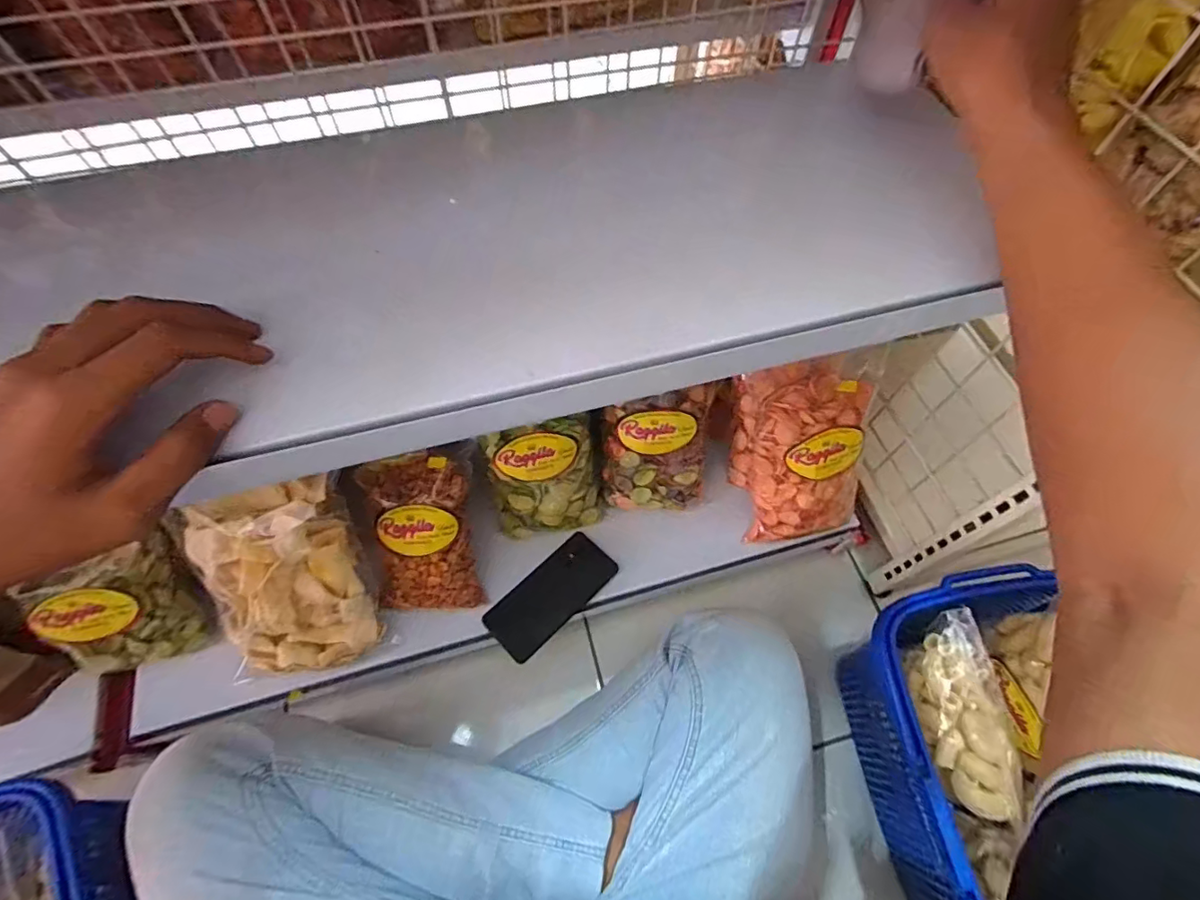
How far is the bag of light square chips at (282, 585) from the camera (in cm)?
57.8
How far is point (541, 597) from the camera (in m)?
0.657
